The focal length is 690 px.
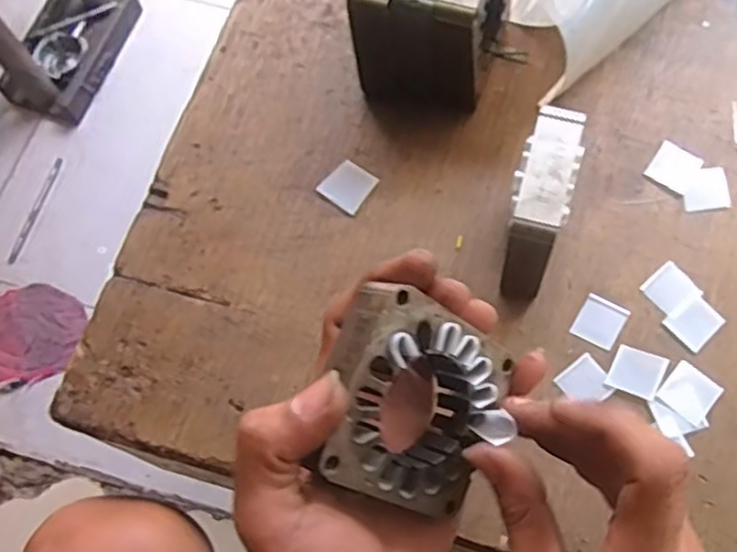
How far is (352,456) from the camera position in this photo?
23.9 cm

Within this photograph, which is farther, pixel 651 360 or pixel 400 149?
pixel 400 149

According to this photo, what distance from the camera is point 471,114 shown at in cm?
45.1

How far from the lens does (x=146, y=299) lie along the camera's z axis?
0.422 m

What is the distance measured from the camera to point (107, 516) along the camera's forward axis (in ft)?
1.243

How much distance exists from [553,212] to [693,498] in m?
0.167

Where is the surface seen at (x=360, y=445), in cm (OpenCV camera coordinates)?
(-0.2, 6.1, 24.3)

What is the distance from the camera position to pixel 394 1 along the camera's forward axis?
395 mm

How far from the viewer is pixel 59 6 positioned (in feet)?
4.623

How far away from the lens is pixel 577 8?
0.400 metres

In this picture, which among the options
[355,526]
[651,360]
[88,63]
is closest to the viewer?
[355,526]

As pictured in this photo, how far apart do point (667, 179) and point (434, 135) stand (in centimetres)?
14.5

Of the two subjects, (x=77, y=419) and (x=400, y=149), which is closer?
(x=77, y=419)

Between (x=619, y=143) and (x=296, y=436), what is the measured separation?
0.988ft

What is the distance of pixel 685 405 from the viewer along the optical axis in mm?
352

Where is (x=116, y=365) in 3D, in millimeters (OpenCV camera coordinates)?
(-140, 54, 408)

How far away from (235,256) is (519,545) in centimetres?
25.1

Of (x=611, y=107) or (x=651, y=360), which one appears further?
(x=611, y=107)

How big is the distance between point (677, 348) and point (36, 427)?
1.059 metres

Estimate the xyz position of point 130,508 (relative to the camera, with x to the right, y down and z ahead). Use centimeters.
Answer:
(-13.2, 13.2, 38.8)

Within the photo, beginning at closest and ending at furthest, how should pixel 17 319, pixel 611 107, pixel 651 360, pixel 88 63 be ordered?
pixel 651 360, pixel 611 107, pixel 17 319, pixel 88 63

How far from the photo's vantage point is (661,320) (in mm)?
377

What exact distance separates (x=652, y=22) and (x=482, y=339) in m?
0.300
